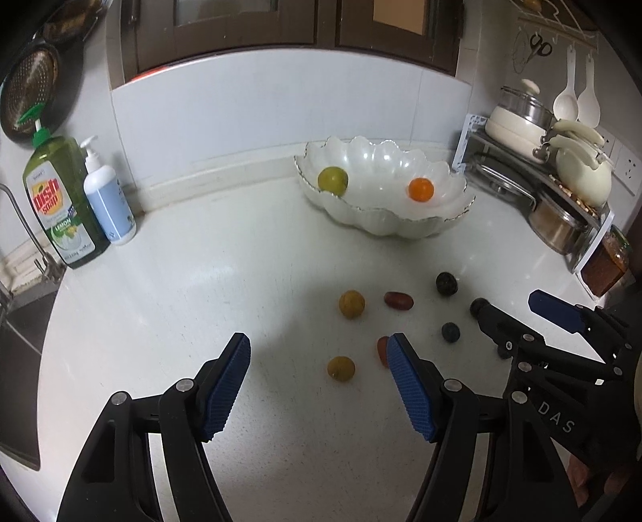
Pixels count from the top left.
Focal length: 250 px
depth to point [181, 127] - 312 mm
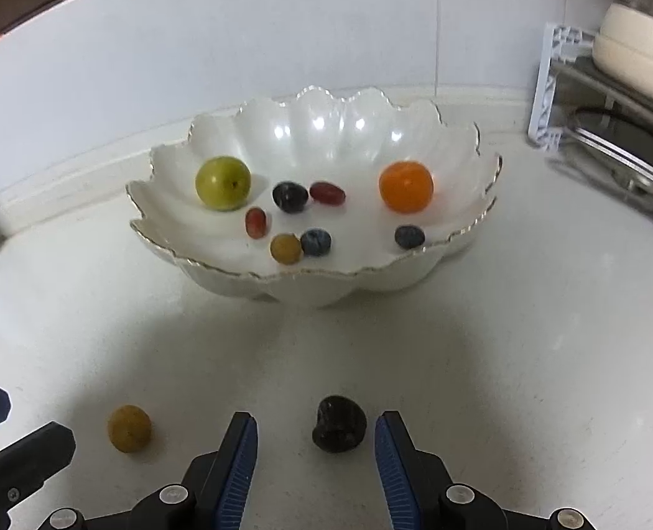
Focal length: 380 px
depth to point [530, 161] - 398 mm
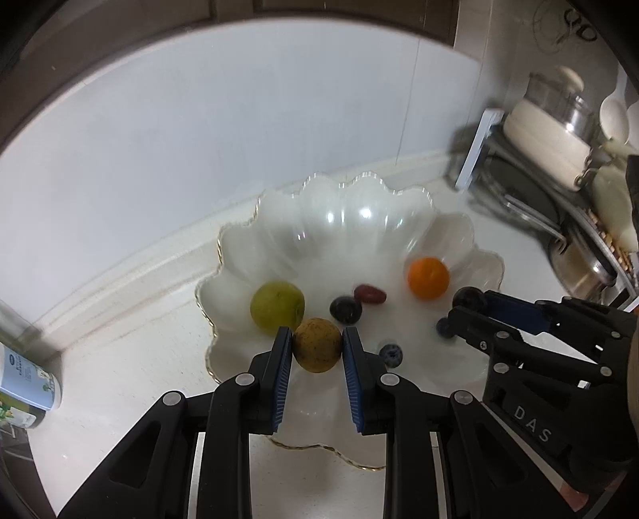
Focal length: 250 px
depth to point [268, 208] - 244 mm
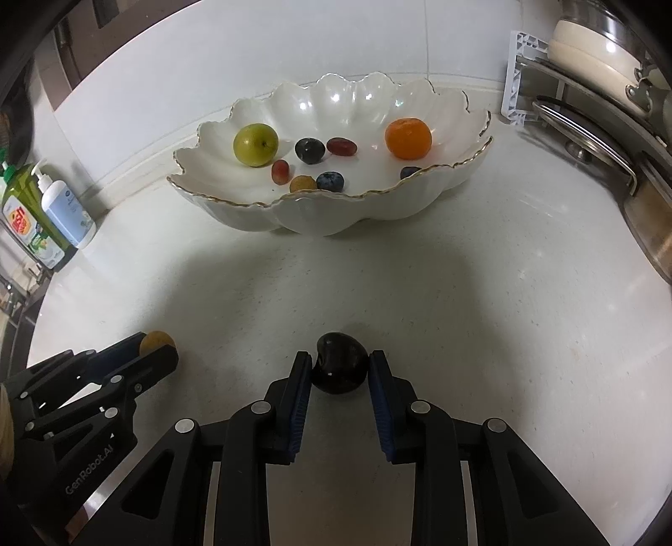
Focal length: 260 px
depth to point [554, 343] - 120 mm
